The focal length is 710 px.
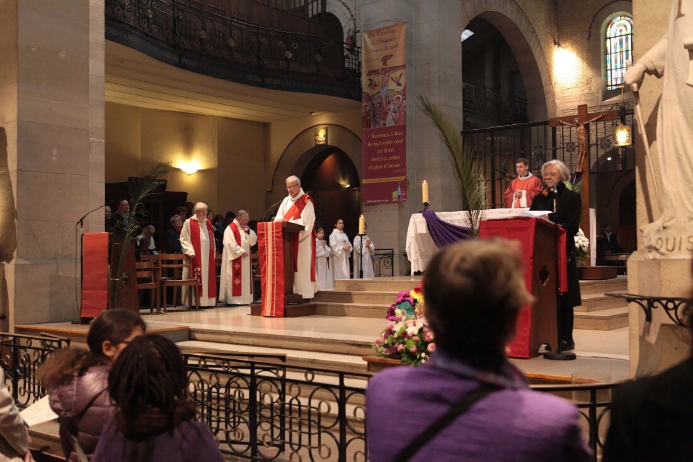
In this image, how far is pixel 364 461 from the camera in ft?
14.1

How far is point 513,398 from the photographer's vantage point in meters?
1.20

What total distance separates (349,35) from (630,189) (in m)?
10.1

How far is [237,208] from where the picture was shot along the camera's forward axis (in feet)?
63.6

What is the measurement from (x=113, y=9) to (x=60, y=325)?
6348 millimetres

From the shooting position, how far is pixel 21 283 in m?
8.51

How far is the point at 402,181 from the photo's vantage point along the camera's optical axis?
50.5ft

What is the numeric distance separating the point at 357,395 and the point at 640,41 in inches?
124

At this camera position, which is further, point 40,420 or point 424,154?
point 424,154

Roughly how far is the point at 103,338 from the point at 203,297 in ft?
30.9

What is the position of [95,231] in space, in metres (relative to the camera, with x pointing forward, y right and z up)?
(9.45, -3.35, -0.01)

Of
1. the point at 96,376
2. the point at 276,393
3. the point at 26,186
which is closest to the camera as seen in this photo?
the point at 96,376

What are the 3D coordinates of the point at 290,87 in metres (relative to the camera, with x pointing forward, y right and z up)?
(15.80, -1.24, 3.21)

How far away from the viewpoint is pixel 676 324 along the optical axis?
4.07 m

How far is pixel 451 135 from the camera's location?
183 inches

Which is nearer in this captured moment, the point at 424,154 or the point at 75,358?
the point at 75,358

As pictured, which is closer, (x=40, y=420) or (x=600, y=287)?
(x=40, y=420)

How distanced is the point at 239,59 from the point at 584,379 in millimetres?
12520

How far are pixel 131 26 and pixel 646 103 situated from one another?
1036cm

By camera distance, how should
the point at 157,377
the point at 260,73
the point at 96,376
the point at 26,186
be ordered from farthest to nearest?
the point at 260,73, the point at 26,186, the point at 96,376, the point at 157,377

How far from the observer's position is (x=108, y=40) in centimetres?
1213

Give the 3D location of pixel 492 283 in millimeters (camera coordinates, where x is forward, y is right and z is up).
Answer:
(1239, 256, -92)

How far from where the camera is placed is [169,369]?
1.92m
